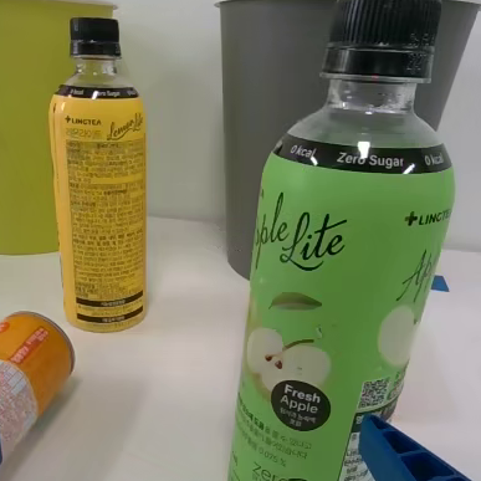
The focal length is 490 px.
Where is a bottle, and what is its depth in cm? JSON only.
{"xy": [351, 226], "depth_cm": 14.2}
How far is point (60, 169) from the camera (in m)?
0.313
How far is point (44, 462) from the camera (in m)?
0.249
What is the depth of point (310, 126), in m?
0.152
